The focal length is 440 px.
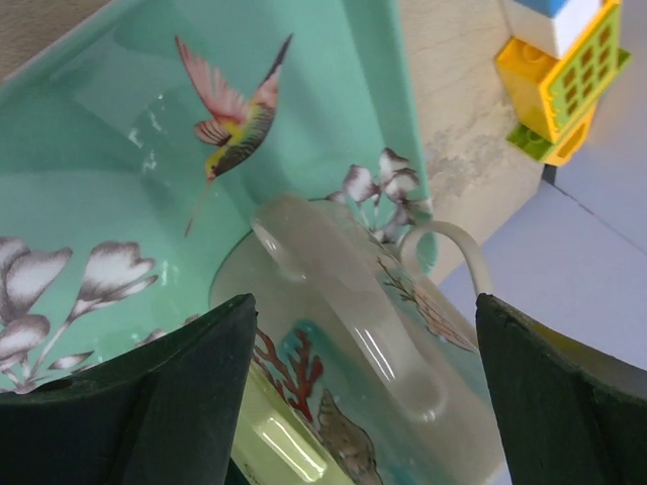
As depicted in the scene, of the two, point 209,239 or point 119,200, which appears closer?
point 119,200

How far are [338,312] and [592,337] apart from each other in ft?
1.343

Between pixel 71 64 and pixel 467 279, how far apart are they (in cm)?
45.0

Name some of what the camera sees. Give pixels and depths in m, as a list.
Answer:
- green tray (378, 81): 0.181 m
- toy bricks (564, 91): 0.247 m

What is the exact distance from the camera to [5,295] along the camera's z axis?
15.0 centimetres

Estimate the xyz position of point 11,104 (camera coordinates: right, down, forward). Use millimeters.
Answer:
(-76, -34, 116)

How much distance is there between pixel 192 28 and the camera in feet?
0.423

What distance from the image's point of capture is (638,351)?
1.361 ft

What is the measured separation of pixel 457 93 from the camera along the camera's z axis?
0.242 m

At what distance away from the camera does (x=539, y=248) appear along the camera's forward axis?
1.598ft

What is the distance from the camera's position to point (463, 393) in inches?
6.31

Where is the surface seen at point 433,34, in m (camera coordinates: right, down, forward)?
(0.050, -0.095, 0.197)

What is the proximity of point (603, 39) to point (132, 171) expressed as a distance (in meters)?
0.253

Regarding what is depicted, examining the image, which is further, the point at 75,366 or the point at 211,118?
the point at 75,366

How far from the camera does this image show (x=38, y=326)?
16.7 centimetres

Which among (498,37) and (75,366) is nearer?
(75,366)

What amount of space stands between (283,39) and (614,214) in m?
0.451

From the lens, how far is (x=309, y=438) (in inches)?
9.14
